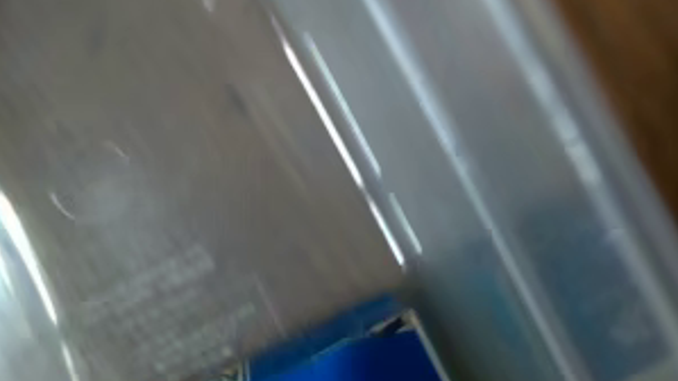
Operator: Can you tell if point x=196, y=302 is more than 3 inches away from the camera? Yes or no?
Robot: Yes.
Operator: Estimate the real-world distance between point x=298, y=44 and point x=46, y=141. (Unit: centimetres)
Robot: Estimated: 6.5 centimetres.
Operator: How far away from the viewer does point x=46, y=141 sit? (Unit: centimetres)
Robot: Maybe 17.0 centimetres.
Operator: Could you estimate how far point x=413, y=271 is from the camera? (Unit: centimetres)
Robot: 17.9 centimetres or so.
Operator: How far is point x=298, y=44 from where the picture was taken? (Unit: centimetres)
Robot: Roughly 17.8 centimetres from the viewpoint.
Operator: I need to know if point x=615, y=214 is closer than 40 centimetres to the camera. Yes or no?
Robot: Yes.
